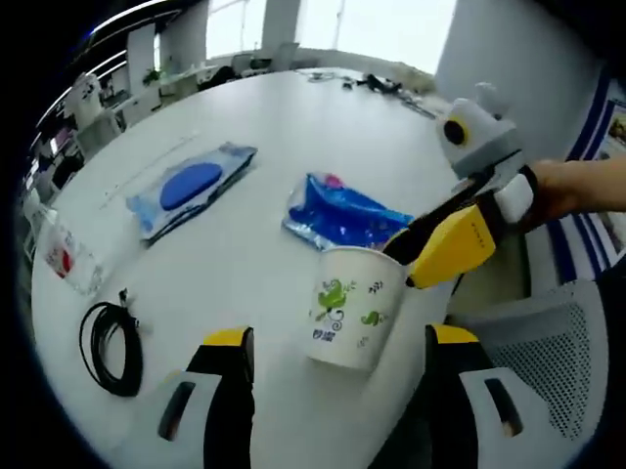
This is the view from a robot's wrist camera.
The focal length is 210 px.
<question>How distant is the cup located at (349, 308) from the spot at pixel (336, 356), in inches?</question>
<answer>roughly 1.3 inches</answer>
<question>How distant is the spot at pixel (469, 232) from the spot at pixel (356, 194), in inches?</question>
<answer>roughly 7.6 inches</answer>
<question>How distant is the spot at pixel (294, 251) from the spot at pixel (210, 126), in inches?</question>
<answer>roughly 17.1 inches</answer>
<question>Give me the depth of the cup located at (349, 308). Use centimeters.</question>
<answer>Looks like 11.9 centimeters.</answer>
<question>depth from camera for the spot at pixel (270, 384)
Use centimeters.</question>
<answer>Around 13.6 centimeters.</answer>
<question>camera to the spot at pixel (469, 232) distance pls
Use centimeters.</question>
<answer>About 8.4 centimeters from the camera.</answer>
